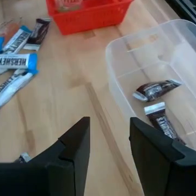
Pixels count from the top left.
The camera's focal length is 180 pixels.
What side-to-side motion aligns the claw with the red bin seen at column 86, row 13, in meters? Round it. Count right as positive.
-0.03
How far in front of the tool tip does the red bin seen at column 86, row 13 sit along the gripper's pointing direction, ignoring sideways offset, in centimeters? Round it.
24
